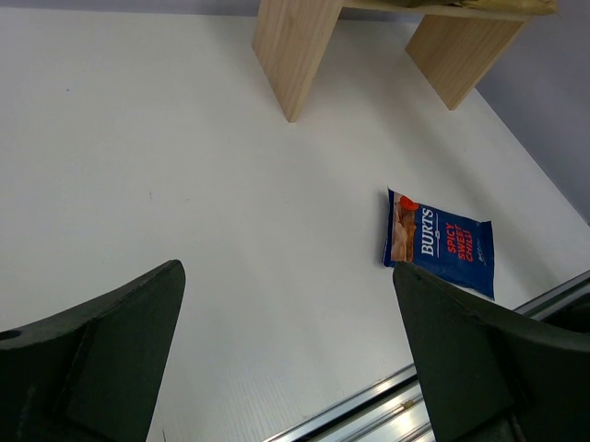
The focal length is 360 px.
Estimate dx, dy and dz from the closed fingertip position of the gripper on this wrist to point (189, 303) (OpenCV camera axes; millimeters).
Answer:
(-119, 70, 257)

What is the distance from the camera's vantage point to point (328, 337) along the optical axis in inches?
17.10

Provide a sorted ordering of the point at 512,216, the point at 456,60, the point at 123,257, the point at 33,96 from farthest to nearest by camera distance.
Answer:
1. the point at 456,60
2. the point at 512,216
3. the point at 33,96
4. the point at 123,257

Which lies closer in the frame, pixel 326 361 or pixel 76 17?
pixel 326 361

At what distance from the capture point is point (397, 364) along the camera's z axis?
44.2 cm

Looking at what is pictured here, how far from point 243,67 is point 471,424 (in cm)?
65.7

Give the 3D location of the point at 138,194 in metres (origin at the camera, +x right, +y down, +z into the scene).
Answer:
(-0.201, -0.038, 0.456)

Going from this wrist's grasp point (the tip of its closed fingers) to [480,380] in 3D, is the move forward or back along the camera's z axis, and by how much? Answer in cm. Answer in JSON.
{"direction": "back", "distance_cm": 6.6}

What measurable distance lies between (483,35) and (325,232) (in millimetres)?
507

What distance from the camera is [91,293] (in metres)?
0.382

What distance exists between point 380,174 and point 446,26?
389 mm

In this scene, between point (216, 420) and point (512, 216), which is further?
point (512, 216)

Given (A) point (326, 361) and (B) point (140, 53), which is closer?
(A) point (326, 361)

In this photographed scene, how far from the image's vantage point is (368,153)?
0.620 meters

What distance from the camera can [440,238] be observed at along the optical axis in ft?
1.759

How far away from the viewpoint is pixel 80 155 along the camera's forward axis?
46.0 cm

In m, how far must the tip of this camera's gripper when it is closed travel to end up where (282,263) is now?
0.319

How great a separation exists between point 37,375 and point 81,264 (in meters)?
0.382

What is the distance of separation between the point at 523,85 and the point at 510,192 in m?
0.309

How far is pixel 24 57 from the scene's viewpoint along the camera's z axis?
0.512m

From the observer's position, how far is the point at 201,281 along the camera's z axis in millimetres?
424

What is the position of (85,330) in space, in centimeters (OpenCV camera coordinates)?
(-4.7, 2.4, 7.9)

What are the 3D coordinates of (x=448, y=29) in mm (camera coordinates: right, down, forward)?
(312, -401, 729)

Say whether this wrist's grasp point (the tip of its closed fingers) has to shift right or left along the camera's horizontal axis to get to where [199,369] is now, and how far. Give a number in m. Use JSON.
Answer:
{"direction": "left", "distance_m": 0.100}

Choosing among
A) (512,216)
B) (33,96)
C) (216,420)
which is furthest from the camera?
(512,216)

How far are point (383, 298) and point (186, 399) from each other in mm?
271

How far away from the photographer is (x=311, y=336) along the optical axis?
42.8cm
